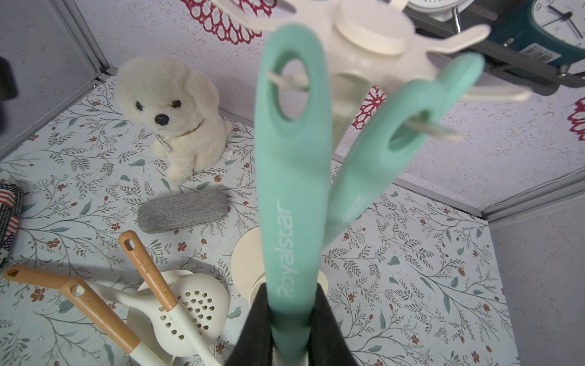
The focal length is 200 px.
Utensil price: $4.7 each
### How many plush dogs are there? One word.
One

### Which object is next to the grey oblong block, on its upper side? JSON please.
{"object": "white plush dog", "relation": "next to", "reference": "grey oblong block"}

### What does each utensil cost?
$4.7 each

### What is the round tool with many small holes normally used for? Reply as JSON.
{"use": "lifting or draining food from liquid"}

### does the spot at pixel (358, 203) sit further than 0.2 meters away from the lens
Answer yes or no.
No

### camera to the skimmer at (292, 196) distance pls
0.053 meters

